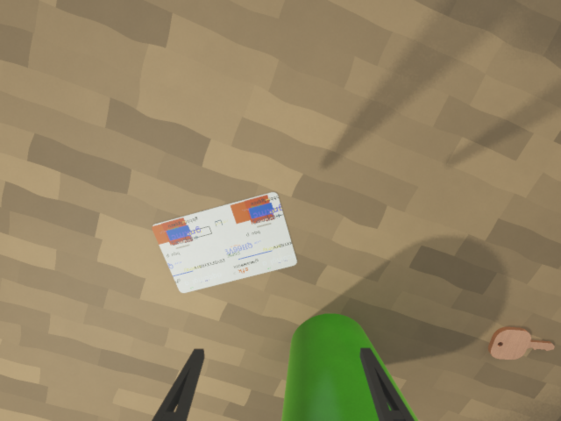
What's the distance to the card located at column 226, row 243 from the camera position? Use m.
It's about 0.202m away.
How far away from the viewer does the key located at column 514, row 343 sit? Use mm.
About 227mm from the camera.
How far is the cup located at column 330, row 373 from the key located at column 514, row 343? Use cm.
That's roughly 16.3cm.
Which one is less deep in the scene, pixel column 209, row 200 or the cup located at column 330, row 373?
Closer: the cup located at column 330, row 373
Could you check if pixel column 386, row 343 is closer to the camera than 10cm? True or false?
false
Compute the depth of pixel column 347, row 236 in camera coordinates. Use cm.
20.2cm, roughly.
